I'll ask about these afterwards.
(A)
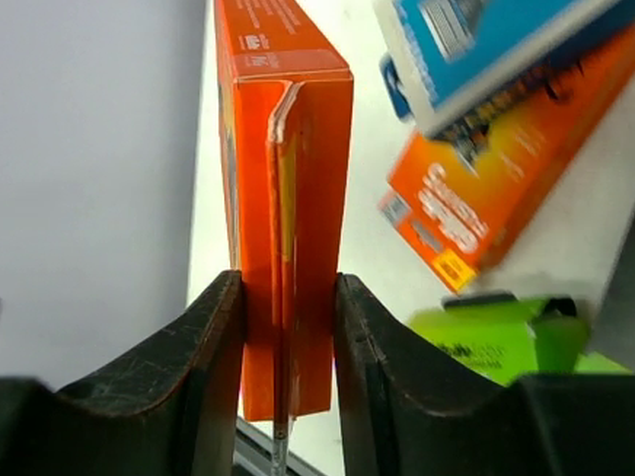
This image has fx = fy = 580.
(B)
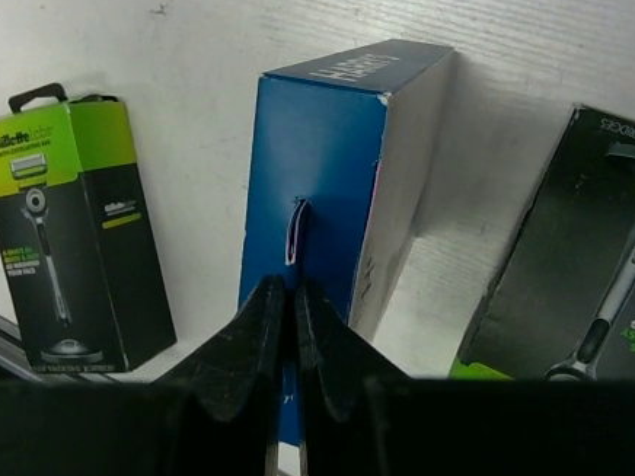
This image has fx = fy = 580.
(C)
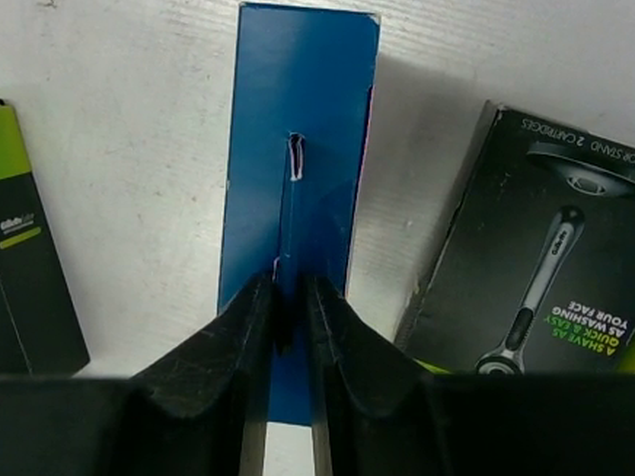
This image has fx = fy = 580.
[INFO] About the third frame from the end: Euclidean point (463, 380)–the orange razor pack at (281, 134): 5 centimetres.
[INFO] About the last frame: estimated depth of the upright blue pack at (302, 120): 14 centimetres.
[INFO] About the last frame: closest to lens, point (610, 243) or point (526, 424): Point (526, 424).
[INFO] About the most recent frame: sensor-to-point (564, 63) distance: 30 centimetres.
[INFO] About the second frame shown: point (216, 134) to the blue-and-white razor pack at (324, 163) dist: 25 centimetres.
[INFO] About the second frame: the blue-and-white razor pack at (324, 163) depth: 14 centimetres.
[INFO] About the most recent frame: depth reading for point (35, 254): 36 centimetres.
